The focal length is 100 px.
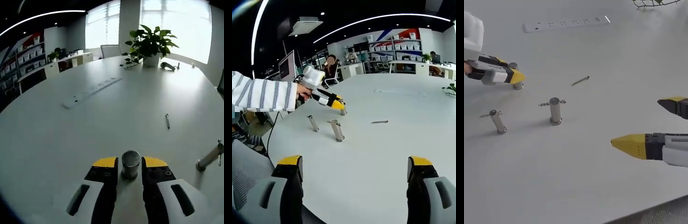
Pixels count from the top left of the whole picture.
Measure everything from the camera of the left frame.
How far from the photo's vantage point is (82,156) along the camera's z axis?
0.163 meters

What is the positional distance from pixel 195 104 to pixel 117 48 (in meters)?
1.615

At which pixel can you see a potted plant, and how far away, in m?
[152,41], 0.558 m

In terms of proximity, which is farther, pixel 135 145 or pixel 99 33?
pixel 99 33

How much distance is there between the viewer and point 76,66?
80.2 cm

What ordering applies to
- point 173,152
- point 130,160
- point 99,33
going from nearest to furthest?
point 130,160
point 173,152
point 99,33

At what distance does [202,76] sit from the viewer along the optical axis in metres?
0.651

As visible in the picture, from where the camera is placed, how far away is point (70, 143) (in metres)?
0.188

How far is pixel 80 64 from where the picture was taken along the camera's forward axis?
9.214 ft

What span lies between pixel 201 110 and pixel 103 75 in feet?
1.597

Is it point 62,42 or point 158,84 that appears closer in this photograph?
point 158,84

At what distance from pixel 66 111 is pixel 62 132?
0.267 feet

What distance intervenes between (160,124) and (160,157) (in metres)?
0.086

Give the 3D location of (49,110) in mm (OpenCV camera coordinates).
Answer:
(-215, -7, 288)

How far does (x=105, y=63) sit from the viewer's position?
0.801 meters

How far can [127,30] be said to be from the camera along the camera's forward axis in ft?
6.573

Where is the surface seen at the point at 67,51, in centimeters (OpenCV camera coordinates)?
(-255.9, -325.5, 431.9)

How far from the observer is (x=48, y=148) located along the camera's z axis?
0.579 ft
